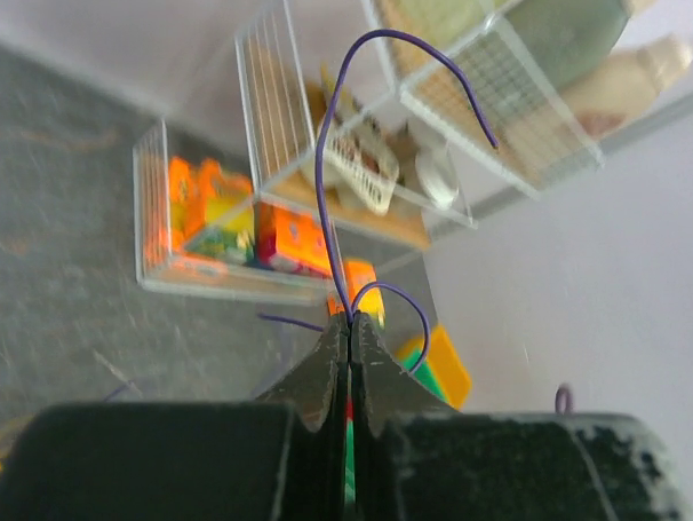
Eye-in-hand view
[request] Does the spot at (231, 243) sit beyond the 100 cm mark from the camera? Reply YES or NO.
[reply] NO
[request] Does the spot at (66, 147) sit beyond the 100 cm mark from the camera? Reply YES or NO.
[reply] NO
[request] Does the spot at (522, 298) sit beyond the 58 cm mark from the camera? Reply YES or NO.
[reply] YES
